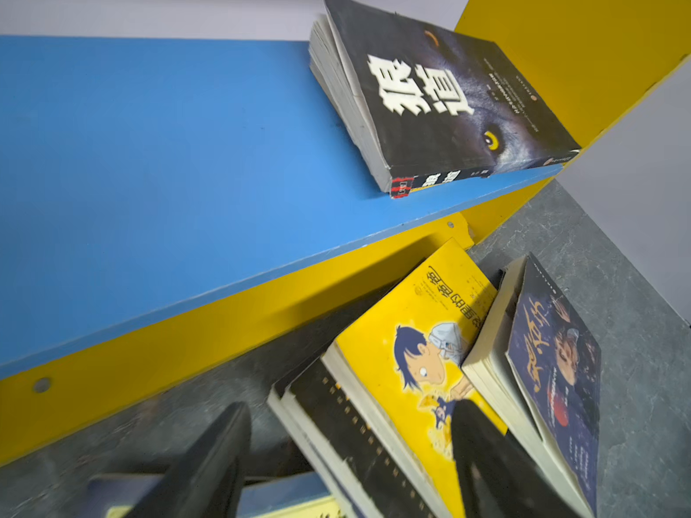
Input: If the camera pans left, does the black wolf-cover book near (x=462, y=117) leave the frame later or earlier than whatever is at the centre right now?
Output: earlier
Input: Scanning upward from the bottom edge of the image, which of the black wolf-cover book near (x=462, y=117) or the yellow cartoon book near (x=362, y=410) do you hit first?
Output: the yellow cartoon book
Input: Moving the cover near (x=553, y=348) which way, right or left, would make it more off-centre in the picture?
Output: right
